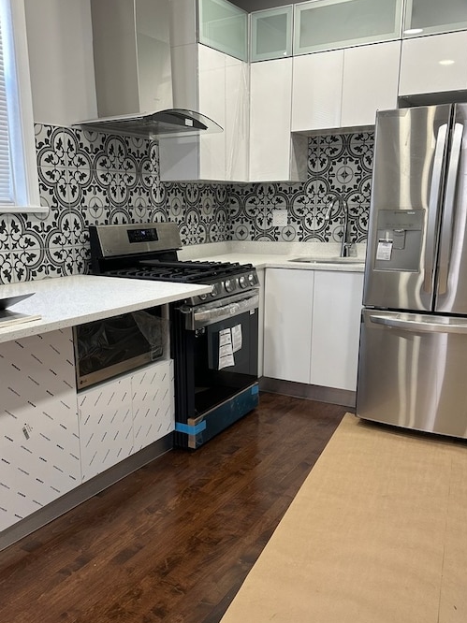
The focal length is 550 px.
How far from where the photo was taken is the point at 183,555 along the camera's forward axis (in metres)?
1.98

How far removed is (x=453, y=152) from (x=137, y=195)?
68.6 inches

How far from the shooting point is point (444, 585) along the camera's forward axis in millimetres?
1843

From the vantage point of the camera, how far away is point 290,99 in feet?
12.1

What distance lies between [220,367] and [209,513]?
0.91 meters

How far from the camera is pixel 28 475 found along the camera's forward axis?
2014mm

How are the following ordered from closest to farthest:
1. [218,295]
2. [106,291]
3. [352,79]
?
[106,291]
[218,295]
[352,79]

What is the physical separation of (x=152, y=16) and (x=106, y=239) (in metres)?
1.17

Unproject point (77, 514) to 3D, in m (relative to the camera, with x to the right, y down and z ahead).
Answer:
(-0.66, 0.86, 2.23)

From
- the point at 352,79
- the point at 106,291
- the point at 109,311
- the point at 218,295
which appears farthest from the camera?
the point at 352,79

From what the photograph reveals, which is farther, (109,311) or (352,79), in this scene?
(352,79)

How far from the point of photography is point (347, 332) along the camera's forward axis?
11.3 feet

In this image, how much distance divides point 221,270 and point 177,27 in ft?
4.82

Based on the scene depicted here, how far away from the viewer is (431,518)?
2246 millimetres

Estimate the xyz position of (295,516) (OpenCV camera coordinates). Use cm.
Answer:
(26, 86, 224)

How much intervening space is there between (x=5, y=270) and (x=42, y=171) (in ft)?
1.74

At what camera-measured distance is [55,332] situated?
2094mm

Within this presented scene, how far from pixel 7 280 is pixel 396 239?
77.7 inches

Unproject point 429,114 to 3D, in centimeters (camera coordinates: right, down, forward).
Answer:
(95, -96, 279)

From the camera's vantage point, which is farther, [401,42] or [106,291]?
[401,42]

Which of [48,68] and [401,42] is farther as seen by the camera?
[401,42]

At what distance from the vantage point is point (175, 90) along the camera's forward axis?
131 inches

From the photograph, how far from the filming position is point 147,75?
2920mm
